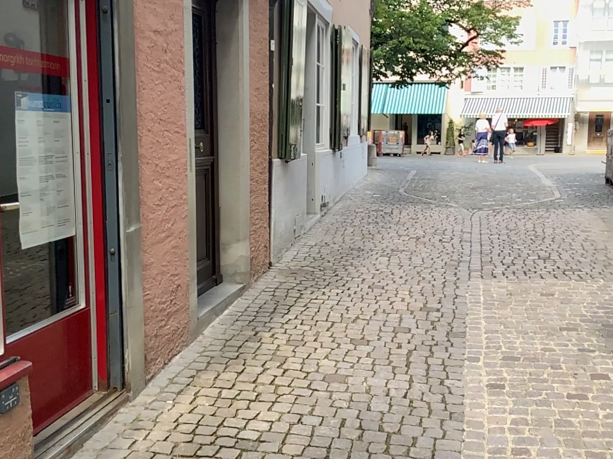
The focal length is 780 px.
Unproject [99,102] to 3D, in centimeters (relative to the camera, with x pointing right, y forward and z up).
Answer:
(-89, 343, 55)

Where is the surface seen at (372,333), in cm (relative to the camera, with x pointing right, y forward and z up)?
(39, 458, -61)

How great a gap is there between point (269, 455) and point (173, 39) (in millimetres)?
2099

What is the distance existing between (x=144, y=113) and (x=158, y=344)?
1.15 m

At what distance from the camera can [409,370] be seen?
3.99m

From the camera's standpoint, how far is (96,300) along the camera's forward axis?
11.6 feet

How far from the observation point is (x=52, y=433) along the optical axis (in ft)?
10.4

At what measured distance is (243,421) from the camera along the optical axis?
3381 millimetres

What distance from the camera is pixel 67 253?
11.7 ft

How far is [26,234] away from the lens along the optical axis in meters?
2.99

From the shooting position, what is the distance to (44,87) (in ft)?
10.3

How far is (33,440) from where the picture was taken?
9.41 ft

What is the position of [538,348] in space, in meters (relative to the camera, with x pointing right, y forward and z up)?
(1.29, 4.28, -0.66)

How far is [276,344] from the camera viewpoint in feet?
14.3
